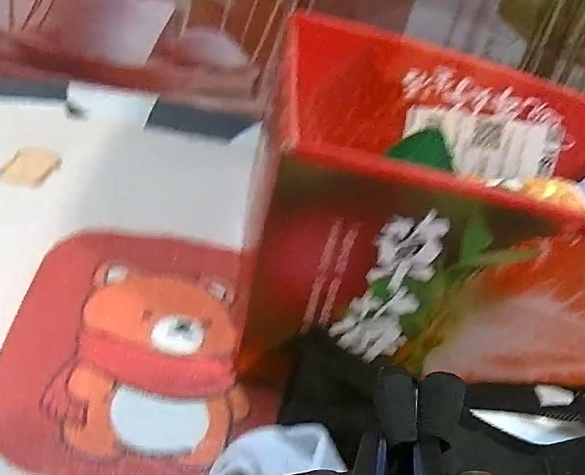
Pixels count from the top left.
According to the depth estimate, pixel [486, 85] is 17 inches from the camera.
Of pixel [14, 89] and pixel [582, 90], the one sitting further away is pixel [582, 90].
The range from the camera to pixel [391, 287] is 10 inches.
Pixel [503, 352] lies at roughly 11 inches from the camera.
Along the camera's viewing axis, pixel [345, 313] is 11 inches out.
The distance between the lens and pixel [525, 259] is 10 inches.
